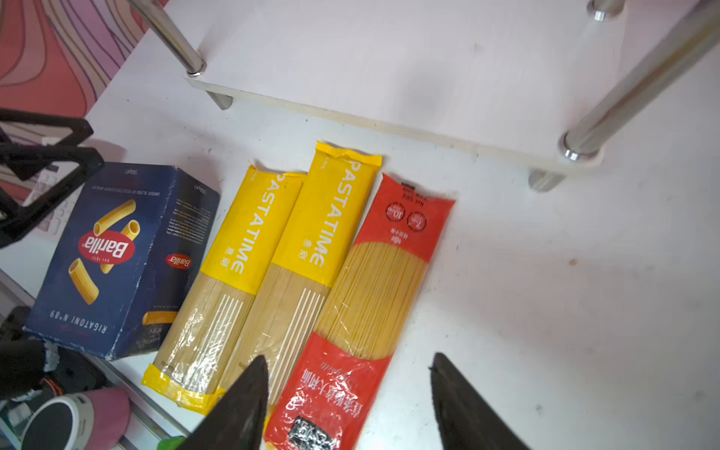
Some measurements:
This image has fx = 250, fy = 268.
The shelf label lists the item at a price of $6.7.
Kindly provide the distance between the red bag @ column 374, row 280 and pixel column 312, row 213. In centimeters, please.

10.3 cm

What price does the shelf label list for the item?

The shelf label lists it at $6.7.

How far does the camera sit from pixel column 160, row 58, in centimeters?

Pixel column 160, row 58 sits about 48.6 cm away.

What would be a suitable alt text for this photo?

Several packages of pasta lie side by side on a white surface, seen from above.

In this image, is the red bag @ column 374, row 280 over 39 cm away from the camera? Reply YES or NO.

NO.

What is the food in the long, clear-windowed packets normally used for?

It is normally boiled and eaten as part of a meal.

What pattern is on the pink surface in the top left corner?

Wavy, curving bands

